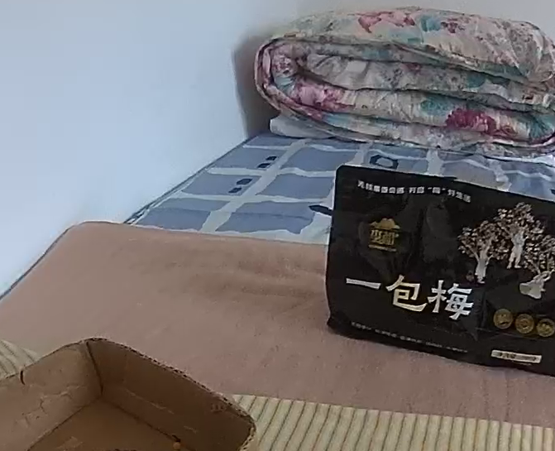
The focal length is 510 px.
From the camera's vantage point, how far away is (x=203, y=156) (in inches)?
41.11

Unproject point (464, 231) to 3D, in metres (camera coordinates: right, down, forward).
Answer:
(0.156, -0.002, 0.410)

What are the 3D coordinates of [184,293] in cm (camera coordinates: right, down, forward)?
(-9.9, 7.1, 53.3)

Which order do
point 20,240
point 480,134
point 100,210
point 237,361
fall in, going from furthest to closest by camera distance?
1. point 480,134
2. point 100,210
3. point 20,240
4. point 237,361

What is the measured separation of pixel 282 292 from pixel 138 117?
45.1 cm

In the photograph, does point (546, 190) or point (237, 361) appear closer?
point (237, 361)

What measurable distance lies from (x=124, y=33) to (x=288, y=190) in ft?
1.235

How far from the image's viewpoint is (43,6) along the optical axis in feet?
1.930

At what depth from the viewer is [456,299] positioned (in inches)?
16.23

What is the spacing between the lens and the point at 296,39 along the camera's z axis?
1.093 meters

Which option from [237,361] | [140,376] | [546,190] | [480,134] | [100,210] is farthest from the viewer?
[480,134]

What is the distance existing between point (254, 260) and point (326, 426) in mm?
273

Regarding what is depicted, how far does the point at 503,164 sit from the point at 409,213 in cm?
75.2

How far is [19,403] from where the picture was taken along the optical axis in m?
0.312

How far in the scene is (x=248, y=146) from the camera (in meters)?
1.179

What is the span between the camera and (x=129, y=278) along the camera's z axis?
0.565 metres

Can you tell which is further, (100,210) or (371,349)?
(100,210)

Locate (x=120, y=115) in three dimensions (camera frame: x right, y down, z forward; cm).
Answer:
(-24.0, -18.4, 77.5)

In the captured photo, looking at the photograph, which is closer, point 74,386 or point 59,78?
point 74,386

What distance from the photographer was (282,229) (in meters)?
0.696

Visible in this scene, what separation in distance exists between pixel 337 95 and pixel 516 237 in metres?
0.806

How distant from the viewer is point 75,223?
2.276ft

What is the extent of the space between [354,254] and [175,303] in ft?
0.643
